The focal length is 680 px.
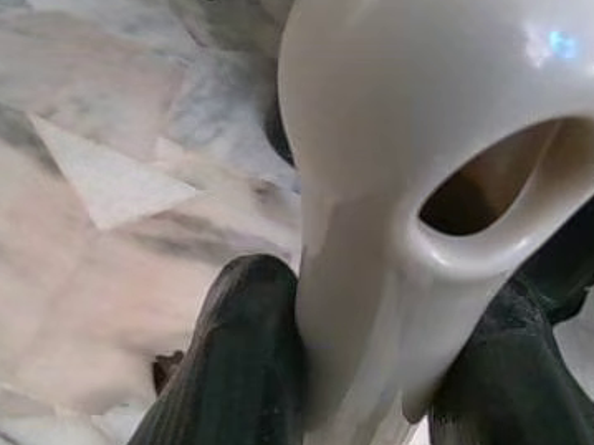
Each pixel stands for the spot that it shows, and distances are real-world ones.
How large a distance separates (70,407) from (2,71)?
0.604 m

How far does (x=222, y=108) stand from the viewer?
4.382 feet

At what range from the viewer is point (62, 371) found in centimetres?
85.7

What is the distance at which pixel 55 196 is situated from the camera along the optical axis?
3.350 feet

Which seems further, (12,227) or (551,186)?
(12,227)

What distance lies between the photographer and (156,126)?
1.217 metres

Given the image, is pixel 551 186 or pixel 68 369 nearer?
pixel 551 186

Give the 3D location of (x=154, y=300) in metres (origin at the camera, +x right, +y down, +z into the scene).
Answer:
(-0.206, 0.115, 0.979)

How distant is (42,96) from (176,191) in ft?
0.891

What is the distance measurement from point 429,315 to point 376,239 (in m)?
0.012

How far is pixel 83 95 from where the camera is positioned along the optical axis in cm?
118.6

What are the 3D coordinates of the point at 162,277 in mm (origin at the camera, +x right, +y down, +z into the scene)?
(-200, 84, 1012)

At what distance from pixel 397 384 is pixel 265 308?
0.018 m

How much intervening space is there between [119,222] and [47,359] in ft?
0.851

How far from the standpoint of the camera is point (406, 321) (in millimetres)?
68

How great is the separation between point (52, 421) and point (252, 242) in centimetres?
44.9

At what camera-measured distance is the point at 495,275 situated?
0.065 m

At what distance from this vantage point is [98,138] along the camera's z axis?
3.722 ft

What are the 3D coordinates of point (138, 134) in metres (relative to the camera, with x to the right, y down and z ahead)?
(-0.273, -0.150, 1.183)

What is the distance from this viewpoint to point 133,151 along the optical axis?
115.2 centimetres
